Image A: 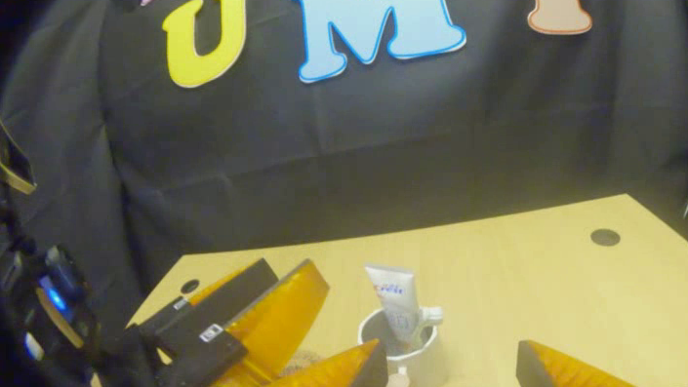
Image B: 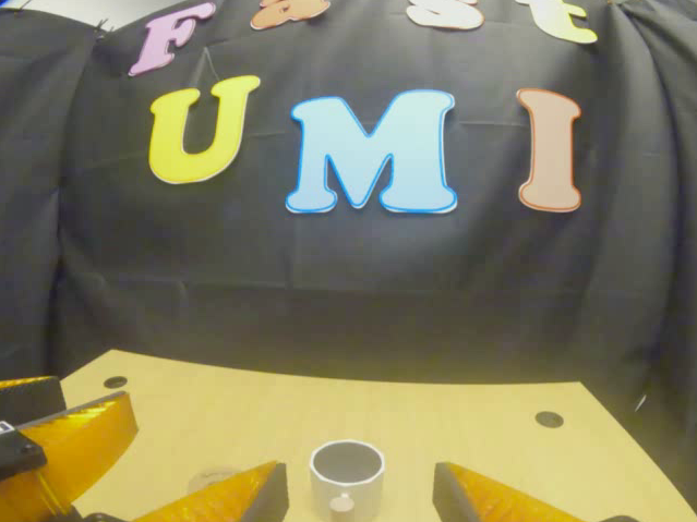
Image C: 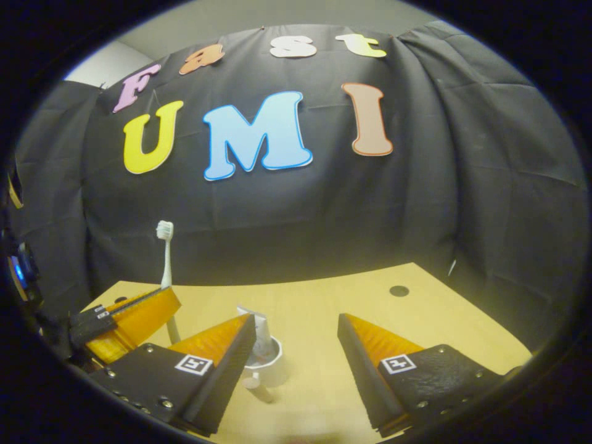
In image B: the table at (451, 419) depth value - 493 mm
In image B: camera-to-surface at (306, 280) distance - 713 mm
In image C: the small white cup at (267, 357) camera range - 213 mm
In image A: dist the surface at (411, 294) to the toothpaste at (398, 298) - 12 mm
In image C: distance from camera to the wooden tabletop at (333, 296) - 456 mm
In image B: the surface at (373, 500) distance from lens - 267 mm
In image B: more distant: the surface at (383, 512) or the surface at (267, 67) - the surface at (267, 67)
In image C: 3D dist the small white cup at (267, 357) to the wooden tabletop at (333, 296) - 277 mm
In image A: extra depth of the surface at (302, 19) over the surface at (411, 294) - 340 mm
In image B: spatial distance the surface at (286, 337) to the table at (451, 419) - 393 mm
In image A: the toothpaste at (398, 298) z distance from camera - 242 mm
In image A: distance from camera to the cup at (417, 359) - 221 mm
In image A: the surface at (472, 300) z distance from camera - 370 mm
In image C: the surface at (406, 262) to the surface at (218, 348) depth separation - 545 mm
